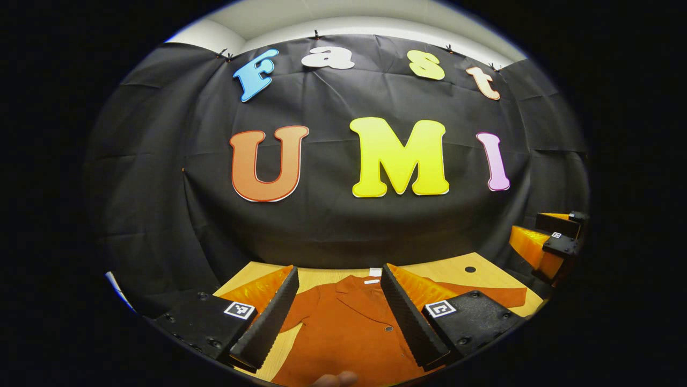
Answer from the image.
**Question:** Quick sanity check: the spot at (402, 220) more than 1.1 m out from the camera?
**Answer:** no

